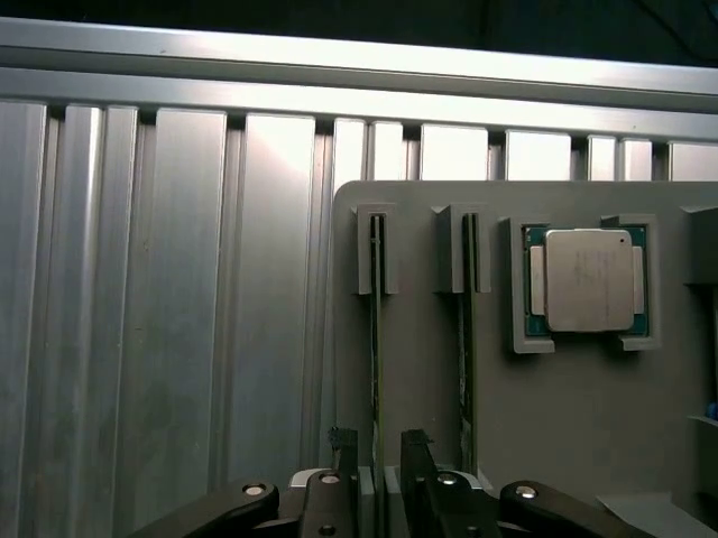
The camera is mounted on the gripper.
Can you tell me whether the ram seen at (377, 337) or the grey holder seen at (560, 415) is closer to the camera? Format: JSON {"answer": "ram"}
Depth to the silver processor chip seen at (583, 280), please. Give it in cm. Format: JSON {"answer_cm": 18.2}
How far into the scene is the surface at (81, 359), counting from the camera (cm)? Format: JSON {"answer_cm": 19.3}
